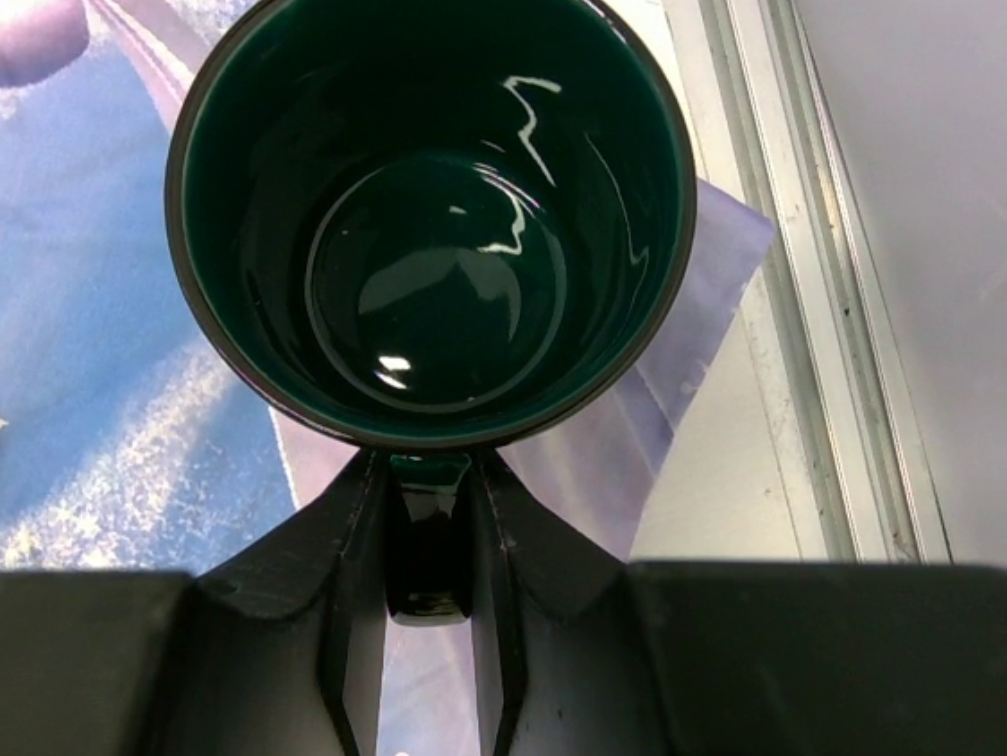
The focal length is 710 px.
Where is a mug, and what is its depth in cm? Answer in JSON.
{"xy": [430, 180], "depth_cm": 15.3}
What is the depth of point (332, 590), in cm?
7.2
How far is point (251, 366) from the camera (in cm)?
10.5
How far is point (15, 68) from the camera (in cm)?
19.5
